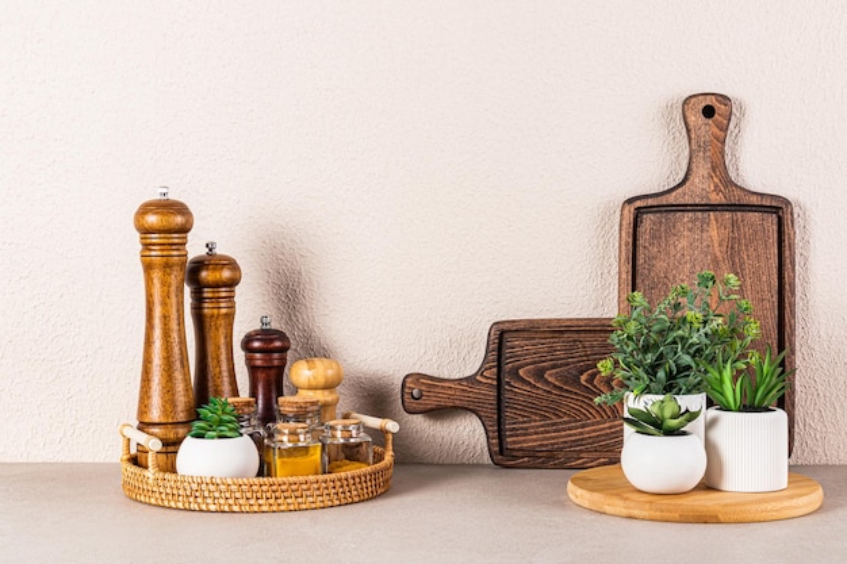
Question: How far is the white ceramic pot near x=747, y=451 located from the woven rattan tray near x=250, y=487? In m, please. Just the number.
Answer: 0.51

Question: How far is the round wooden trivet near x=692, y=502 to the tall wooden pepper mill near x=165, y=329? In m, please. Just the number.
Answer: 0.59

Question: Say how far the glass spice jar near x=250, y=425 is from pixel x=71, y=307. In m, please. Just the number.
Answer: 0.33

Question: I need the actual distance from pixel x=447, y=259 to pixel x=123, y=241, not the on-screen one. In m, please. Just the number.
Answer: 0.38

Question: Need depth of the round wooden trivet from the camera. In m, please. Just the number.
Answer: 1.72

Question: distance camera the glass spice jar near x=250, y=425
In m, please. Just the number.
Answer: 1.85

Question: Which one is more in the foreground, the white ceramic pot near x=747, y=451 or pixel x=123, y=241?
Answer: white ceramic pot near x=747, y=451

